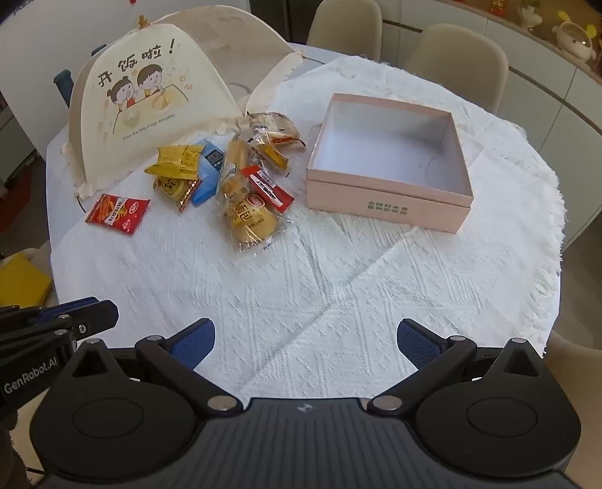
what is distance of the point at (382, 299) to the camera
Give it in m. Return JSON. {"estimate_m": 0.300}
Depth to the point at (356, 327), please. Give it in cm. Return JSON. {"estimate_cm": 28.7}
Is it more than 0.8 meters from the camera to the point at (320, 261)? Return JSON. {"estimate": false}
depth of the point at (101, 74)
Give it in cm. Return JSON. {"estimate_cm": 37.4}
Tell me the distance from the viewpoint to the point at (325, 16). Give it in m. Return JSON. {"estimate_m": 1.019}
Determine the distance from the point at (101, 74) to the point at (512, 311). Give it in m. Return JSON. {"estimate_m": 0.807}
